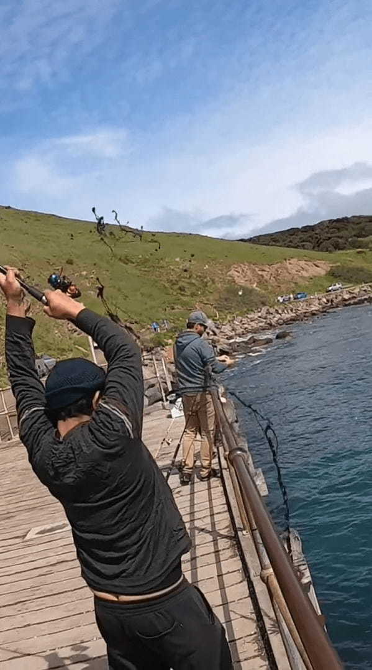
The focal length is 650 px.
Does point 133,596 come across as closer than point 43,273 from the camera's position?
Yes

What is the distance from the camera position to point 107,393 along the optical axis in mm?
2836

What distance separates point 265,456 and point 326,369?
13.1m

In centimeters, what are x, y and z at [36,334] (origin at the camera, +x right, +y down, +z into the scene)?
(-1023, -6, 4409)

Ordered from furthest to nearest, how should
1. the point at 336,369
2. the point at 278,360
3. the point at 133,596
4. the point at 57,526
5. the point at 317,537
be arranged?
the point at 278,360 > the point at 336,369 > the point at 317,537 > the point at 57,526 > the point at 133,596

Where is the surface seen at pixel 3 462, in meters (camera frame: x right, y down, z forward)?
(-4.06, 2.83, 14.35)

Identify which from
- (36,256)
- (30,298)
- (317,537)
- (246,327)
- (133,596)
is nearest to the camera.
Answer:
(133,596)

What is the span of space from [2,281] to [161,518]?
1294 millimetres

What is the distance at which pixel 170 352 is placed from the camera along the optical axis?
508 inches

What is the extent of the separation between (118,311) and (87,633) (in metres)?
56.2

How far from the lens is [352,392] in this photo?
21.8 meters

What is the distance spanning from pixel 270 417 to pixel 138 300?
154 feet

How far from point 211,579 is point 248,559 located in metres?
0.50

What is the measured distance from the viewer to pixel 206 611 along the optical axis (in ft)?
9.77

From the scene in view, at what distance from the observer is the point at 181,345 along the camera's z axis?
8.98 metres

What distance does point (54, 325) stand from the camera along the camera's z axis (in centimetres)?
4684

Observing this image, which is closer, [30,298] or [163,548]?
[163,548]

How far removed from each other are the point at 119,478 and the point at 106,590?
20.6 inches

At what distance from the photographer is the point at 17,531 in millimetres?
8984

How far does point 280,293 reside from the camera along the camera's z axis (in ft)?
253

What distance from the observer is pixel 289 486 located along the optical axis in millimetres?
13453

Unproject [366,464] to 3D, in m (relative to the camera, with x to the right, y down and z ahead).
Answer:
(3.85, 2.76, 13.75)

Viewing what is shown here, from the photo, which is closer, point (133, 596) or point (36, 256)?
point (133, 596)
